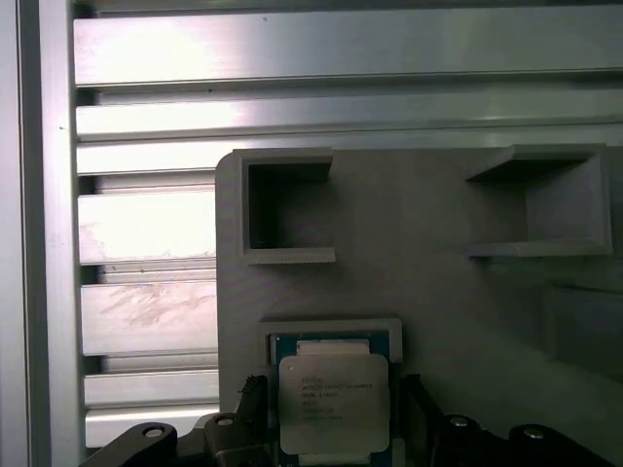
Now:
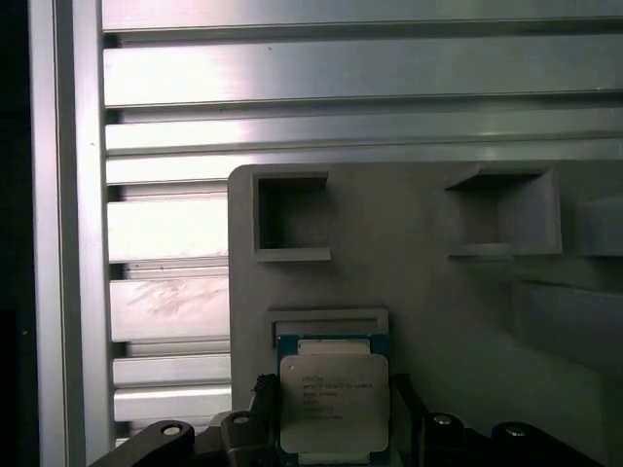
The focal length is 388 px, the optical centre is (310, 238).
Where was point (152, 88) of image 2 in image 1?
[130, 64]
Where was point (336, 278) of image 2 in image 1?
[340, 283]
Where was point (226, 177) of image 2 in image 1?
[214, 166]
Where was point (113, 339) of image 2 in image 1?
[84, 352]
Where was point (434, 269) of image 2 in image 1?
[454, 272]
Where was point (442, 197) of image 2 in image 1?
[462, 190]
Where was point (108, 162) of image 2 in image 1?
[79, 149]
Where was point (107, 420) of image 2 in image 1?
[77, 446]
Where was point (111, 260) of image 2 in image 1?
[83, 261]
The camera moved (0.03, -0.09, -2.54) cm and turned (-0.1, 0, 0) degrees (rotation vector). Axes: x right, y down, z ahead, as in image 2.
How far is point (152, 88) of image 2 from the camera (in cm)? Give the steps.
Match in image 1: (130, 64)
Lens distortion: small
Corrected for the turn = (130, 64) rotated by (0.1, 0, 0) degrees = (130, 63)
Disparity in y = 63 - 88 = -25 px
Pixels from centre = 63 - 238 = -175 px
Depth = (focal length * move down - pixels from centre * move ahead) / disparity = (388 * (-0.09) - (-175) * (-2.54)) / (-25) = (-34.92 - 444.5) / (-25) = -479.42 / (-25) = 19.2 cm
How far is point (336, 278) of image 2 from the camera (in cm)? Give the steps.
Match in image 1: (340, 283)
Lens distortion: small
Corrected for the turn = (340, 283) rotated by (0.1, 0, 0) degrees = (340, 282)
Disparity in x = 340 - 336 = 4 px, too small to triangulate
Estimated depth ≈ 19.1 cm
